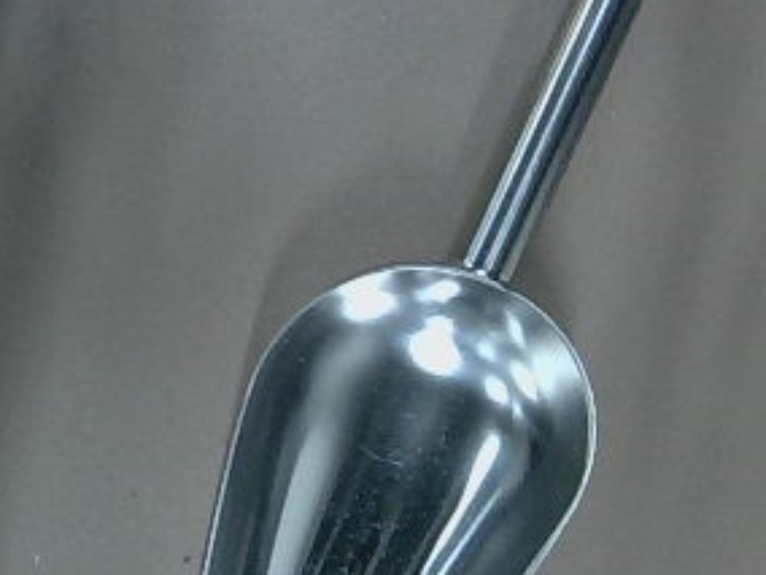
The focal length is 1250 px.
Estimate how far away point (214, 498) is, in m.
0.381
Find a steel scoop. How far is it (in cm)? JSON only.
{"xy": [403, 495], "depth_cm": 36.0}
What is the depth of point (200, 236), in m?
0.383
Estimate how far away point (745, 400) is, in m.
0.389
